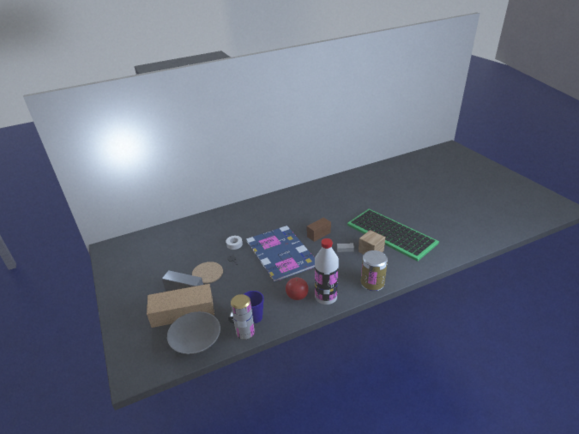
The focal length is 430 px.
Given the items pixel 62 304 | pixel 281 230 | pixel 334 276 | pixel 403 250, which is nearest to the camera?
pixel 334 276

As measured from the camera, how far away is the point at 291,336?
121.3cm

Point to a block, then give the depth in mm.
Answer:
(318, 229), 1527 mm

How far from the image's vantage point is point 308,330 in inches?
48.59

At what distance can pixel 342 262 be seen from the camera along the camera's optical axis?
1442 mm

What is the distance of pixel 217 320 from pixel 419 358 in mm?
1218

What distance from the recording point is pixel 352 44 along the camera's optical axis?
1651 mm

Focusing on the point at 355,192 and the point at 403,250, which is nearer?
the point at 403,250

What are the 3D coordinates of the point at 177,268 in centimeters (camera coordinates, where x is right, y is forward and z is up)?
(-38.5, 144.9, -18.0)

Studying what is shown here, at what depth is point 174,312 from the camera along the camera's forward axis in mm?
1224

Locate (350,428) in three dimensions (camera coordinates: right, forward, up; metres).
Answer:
(0.253, 1.749, -0.879)

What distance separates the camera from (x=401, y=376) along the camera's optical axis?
194.1 centimetres

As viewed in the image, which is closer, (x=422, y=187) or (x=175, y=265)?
(x=175, y=265)

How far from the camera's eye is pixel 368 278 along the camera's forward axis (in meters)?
1.300

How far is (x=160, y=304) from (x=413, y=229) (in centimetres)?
91.1

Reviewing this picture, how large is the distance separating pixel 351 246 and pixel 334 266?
0.292m

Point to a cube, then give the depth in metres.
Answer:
(371, 242), 1.428 metres

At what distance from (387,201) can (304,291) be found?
0.643 metres

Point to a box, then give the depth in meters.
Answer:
(178, 304), 1.231 meters

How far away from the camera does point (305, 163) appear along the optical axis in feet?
6.035
